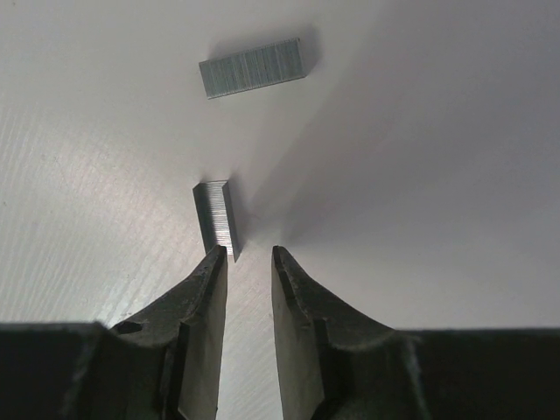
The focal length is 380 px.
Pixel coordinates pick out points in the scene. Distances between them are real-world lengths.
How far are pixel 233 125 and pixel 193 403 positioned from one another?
103 millimetres

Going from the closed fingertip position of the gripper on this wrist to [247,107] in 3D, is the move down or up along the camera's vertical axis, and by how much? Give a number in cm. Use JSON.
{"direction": "up", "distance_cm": 5.5}

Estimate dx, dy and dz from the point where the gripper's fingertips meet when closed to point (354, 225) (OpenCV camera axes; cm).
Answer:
(4.2, -1.1, 0.1)

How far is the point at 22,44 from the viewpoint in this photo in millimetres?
139

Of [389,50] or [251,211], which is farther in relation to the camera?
[251,211]

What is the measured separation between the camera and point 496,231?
5.64 inches

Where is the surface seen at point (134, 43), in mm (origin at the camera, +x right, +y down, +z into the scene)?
(-53, -61, 134)

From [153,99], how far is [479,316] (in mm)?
156

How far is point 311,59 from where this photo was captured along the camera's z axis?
0.129 meters

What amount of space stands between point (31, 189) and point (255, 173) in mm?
106

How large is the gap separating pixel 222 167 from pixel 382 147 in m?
0.060

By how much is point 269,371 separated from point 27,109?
162 millimetres

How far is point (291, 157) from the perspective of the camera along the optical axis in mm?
143

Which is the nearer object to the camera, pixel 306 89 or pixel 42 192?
pixel 306 89

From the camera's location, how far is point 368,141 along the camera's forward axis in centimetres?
13.7

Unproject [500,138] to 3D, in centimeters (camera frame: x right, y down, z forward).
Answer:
(7.4, -2.4, 13.1)

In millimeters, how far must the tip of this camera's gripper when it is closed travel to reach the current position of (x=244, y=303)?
34

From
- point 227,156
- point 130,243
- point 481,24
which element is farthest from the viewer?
point 130,243

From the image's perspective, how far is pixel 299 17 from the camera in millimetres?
124

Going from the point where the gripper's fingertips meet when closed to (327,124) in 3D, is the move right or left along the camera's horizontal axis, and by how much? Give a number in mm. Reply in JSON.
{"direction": "right", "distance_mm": 30}

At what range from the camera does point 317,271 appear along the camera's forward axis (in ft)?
0.525

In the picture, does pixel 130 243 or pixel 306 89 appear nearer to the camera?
pixel 306 89

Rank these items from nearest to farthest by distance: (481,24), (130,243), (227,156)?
(481,24)
(227,156)
(130,243)

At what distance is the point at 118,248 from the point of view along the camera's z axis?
0.555 feet

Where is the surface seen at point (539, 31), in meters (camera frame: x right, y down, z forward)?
(0.078, -0.054, 0.118)

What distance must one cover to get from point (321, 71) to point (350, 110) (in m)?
0.017

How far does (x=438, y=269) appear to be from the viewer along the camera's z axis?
0.499 ft
